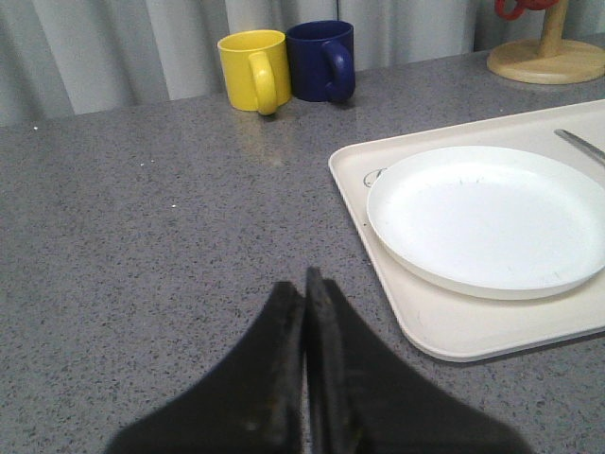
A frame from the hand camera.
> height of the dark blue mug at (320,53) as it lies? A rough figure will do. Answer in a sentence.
In this pose, the height of the dark blue mug at (320,53) is 8 centimetres.
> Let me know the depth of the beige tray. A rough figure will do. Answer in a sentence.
Looking through the camera, the beige tray is about 30 centimetres away.
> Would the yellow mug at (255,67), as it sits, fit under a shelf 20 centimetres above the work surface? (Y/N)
Y
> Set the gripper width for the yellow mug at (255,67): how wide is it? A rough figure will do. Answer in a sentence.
To grasp the yellow mug at (255,67), the gripper must open about 8 centimetres.
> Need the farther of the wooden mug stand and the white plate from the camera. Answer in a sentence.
Looking at the wooden mug stand and the white plate, the one further back is the wooden mug stand.
